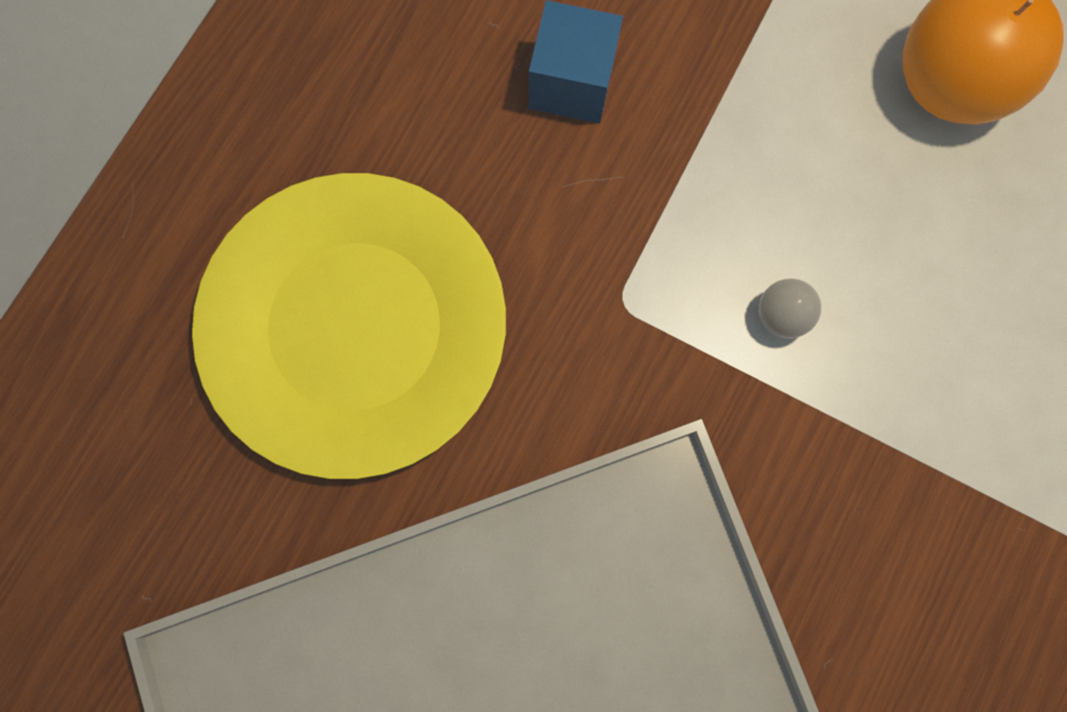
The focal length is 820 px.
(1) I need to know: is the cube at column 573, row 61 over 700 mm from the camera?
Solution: no
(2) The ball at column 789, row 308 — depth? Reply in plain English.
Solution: Around 413 mm.
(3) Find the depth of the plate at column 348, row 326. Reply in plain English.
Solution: That's 436 mm.
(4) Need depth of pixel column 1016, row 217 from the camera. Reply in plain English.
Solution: Depth: 454 mm.
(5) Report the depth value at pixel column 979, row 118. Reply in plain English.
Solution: It's about 430 mm away.
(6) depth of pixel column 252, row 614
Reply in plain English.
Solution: Looks like 412 mm.
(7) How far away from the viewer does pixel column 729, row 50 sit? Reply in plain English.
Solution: Somewhere near 470 mm.
